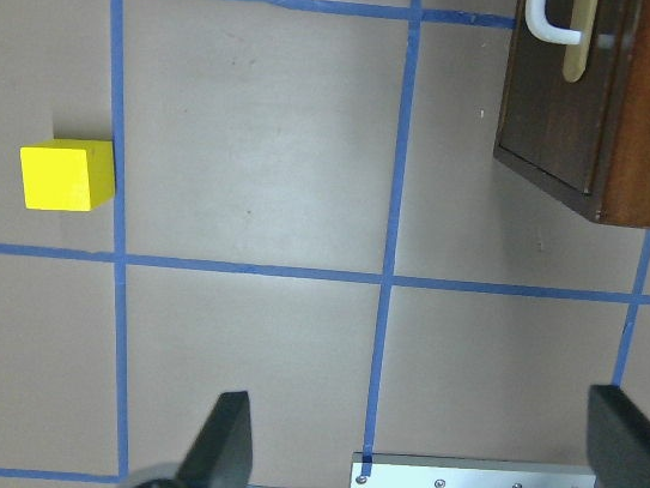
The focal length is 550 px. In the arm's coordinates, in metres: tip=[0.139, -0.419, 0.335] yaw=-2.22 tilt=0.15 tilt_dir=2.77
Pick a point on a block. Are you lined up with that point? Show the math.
Block: pixel (66, 173)
Spot straight below the gripper: (369, 172)
Offset right in the image ≈ -0.242 m
Offset up in the image ≈ 0.012 m
Image right, in the arm's axes = (cos(yaw), sin(yaw)) = (cos(-2.22), sin(-2.22)) = (-0.605, -0.797)
Image up, in the arm's axes = (-sin(yaw), cos(yaw)) = (0.797, -0.605)
Move = offset right · image right + offset up · image up = -0.242 · (-0.605, -0.797) + 0.012 · (0.797, -0.605) = (0.156, 0.186) m
Goal = tip + move = (0.139, -0.419) + (0.156, 0.186) = (0.295, -0.233) m
Length of the move = √(0.156² + 0.186²) = 0.243 m
Lined up (within 0.02 m)? 0.243 ≥ 0.02, so no
